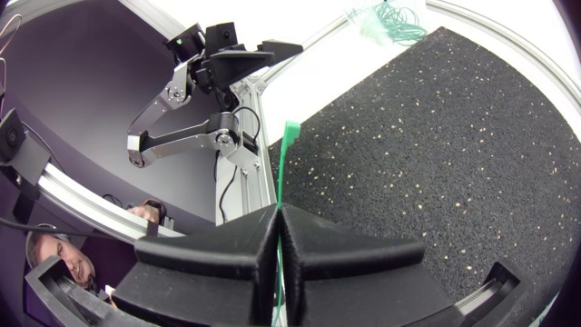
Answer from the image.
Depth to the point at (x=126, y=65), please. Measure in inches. Estimated at 57.4 inches.
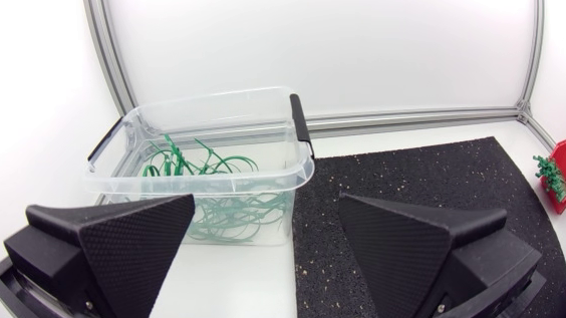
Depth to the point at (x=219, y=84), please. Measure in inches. Estimated at 18.3 inches.
